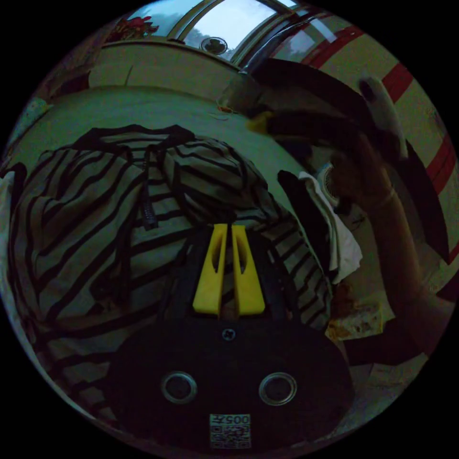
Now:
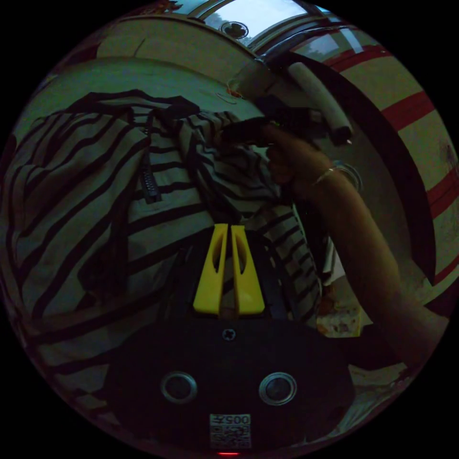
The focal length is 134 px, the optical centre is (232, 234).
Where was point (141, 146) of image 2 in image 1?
[139, 180]
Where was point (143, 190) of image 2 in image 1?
[142, 219]
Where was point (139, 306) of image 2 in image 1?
[143, 315]
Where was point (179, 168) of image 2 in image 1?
[170, 195]
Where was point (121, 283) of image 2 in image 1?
[128, 295]
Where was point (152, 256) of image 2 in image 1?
[152, 272]
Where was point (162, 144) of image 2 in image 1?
[155, 176]
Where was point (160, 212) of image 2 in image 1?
[157, 236]
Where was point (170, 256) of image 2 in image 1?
[167, 272]
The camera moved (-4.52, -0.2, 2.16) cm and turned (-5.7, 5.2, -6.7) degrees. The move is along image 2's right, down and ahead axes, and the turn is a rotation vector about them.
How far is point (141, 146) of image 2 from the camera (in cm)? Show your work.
Match in image 1: (139, 180)
Lens distortion: too large to triangulate
Depth by eye ~ 16.2 cm
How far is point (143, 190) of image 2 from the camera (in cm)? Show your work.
Match in image 1: (142, 219)
Lens distortion: too large to triangulate
Depth by eye ~ 17.4 cm
